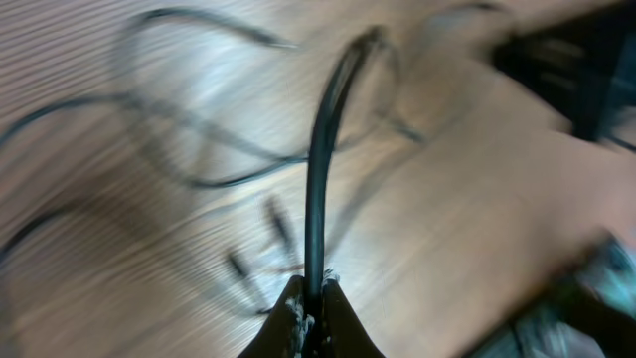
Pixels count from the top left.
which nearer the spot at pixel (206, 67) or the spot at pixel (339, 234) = the spot at pixel (206, 67)
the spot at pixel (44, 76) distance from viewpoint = 226 mm
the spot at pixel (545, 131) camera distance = 418 mm
